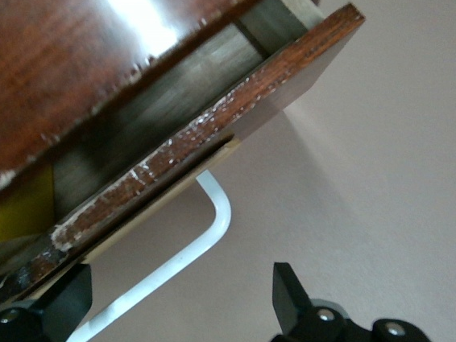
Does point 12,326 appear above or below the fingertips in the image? below
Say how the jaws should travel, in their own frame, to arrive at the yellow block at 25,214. left 0.068 metres, up 0.040 metres, back 0.022 metres
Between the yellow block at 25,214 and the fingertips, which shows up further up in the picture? the yellow block at 25,214
